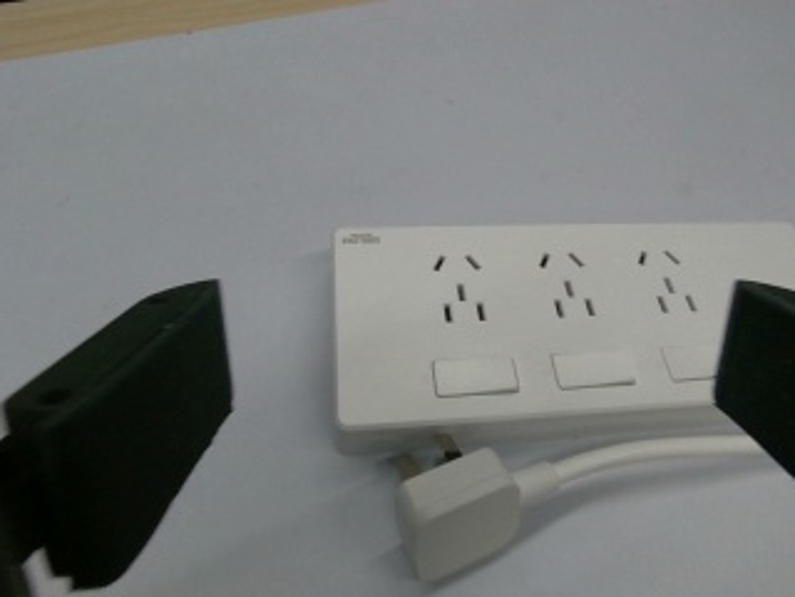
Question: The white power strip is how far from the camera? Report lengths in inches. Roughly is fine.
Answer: 8

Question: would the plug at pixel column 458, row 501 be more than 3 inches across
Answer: no

